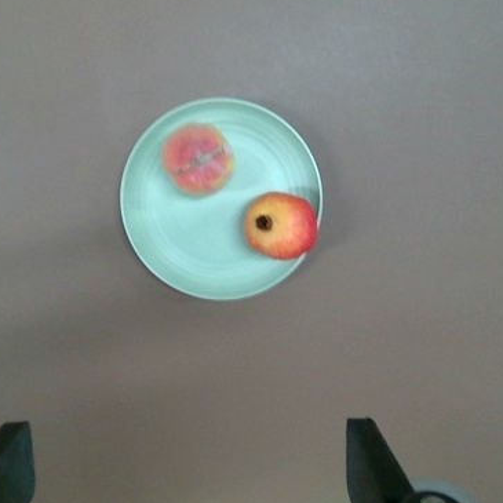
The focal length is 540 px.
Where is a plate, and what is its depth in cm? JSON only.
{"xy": [186, 239], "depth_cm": 61.6}
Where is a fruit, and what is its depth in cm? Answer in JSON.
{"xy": [281, 225], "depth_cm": 54.5}
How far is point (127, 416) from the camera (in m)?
0.67
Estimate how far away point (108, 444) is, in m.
0.67
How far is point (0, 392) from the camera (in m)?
0.66
